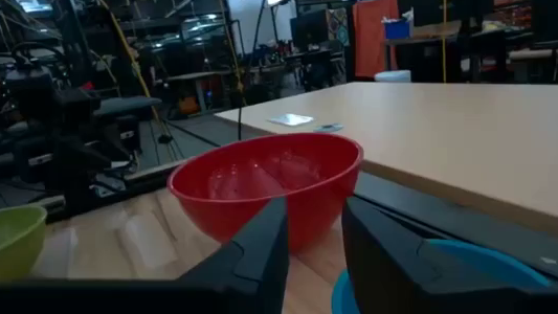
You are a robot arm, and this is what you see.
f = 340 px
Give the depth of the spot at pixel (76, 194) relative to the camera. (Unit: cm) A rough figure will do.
Approximately 67 cm.
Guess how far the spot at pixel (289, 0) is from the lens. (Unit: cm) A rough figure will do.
About 498 cm from the camera.
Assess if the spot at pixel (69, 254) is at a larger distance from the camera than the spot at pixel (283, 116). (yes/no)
no
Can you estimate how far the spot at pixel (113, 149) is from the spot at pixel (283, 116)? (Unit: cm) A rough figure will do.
Roughly 57 cm.
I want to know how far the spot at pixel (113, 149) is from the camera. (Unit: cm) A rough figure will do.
56 cm, roughly.
